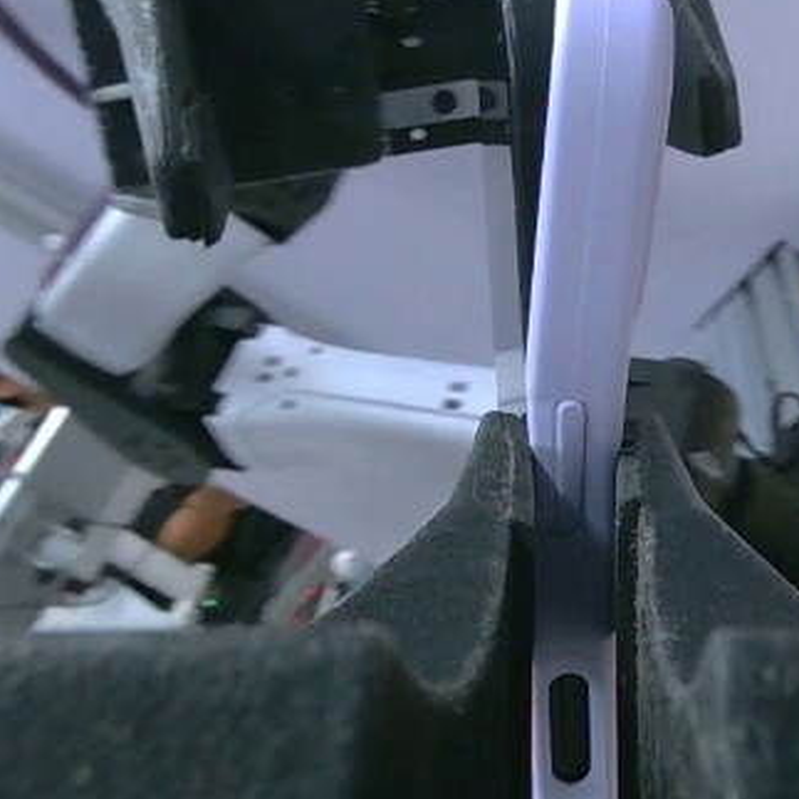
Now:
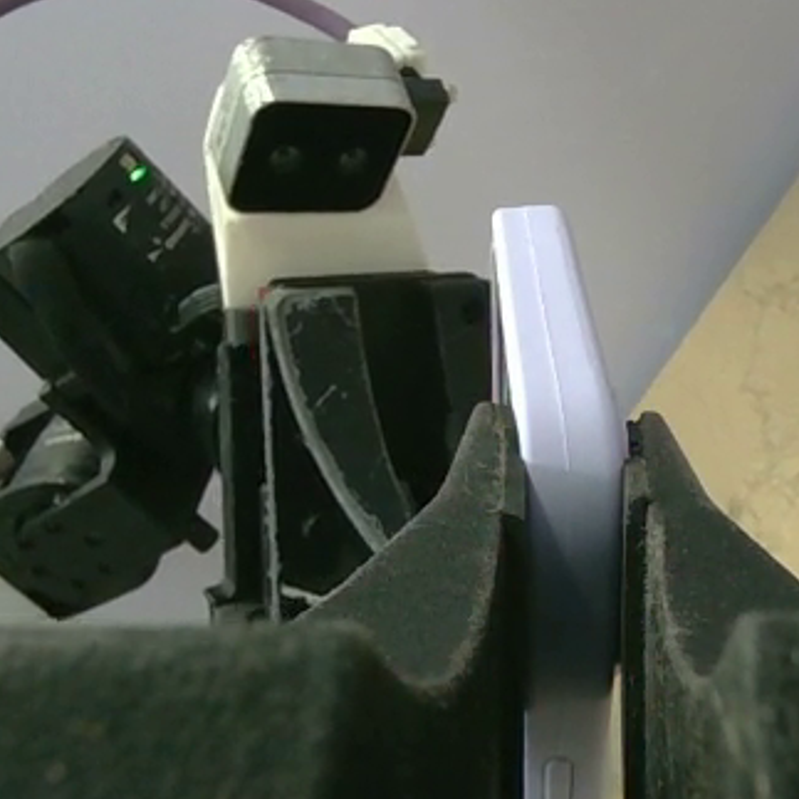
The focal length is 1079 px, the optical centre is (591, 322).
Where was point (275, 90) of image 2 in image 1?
out of view
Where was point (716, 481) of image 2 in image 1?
out of view
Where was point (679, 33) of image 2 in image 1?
out of view
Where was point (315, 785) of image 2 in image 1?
on the gripper
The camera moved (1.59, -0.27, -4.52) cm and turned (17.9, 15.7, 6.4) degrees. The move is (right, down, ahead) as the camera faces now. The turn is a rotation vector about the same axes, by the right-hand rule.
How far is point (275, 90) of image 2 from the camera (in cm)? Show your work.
Match in image 1: out of view, so can't triangulate
Depth ≈ 25.5 cm
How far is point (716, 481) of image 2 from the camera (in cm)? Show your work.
Match in image 1: out of view, so can't triangulate
Depth ≈ 63.9 cm
